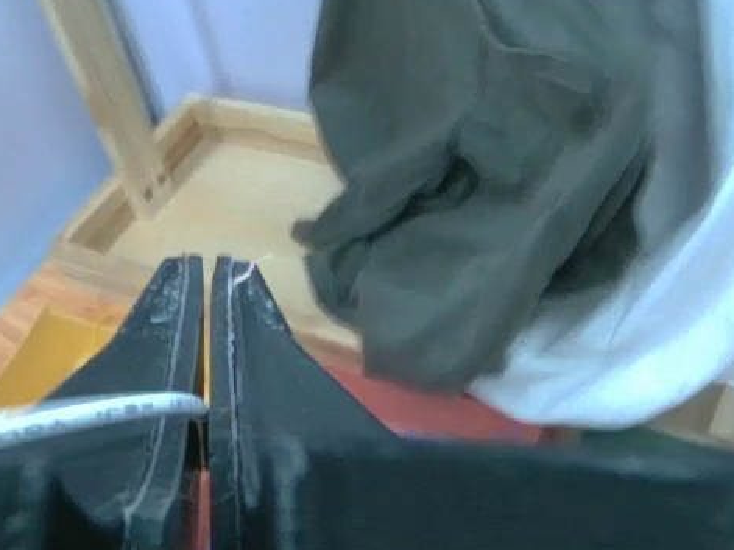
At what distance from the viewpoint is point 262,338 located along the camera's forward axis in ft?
0.35

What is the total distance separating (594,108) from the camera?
463mm

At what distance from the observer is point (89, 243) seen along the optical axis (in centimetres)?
91.3

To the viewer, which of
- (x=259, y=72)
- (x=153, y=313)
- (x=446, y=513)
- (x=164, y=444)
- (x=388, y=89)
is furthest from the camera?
(x=259, y=72)

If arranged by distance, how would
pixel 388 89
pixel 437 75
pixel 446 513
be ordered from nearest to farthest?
pixel 446 513
pixel 437 75
pixel 388 89

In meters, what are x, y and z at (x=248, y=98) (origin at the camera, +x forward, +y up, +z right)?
(1.006, 0.179, -0.121)

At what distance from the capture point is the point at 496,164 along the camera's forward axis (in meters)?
0.66

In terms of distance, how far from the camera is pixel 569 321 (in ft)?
1.85

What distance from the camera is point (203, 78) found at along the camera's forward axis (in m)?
1.02

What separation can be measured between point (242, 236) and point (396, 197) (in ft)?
0.71

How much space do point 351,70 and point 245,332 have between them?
2.510ft

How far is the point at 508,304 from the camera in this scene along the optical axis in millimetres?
530

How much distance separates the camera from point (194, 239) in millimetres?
927

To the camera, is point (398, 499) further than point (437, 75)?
No

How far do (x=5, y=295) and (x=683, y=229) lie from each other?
69.9 centimetres

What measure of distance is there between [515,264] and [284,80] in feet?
1.66

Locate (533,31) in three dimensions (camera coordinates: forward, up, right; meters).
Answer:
(0.486, 0.116, 0.078)

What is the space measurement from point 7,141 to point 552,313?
1.969ft

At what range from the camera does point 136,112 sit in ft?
2.94

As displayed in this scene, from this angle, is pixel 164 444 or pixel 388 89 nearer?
pixel 164 444

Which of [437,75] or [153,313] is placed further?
[437,75]

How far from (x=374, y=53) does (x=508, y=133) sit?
20.6 cm

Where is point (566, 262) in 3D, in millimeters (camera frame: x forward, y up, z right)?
(510, 8, 94)
